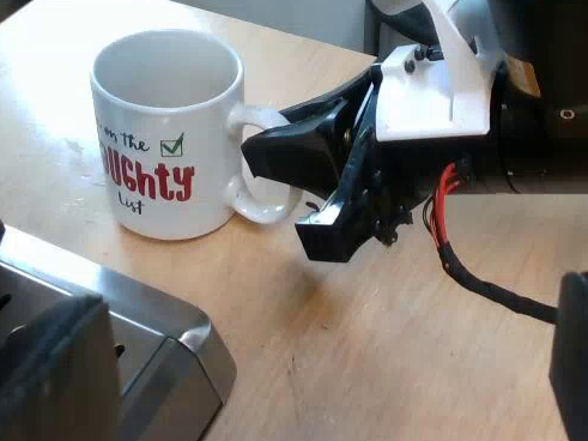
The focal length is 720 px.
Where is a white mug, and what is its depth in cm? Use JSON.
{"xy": [165, 139], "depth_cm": 36.2}
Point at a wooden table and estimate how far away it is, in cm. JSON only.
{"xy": [400, 349], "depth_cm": 37.5}
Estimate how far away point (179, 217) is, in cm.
40.7
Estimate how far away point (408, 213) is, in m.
0.335
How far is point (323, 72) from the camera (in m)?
0.543
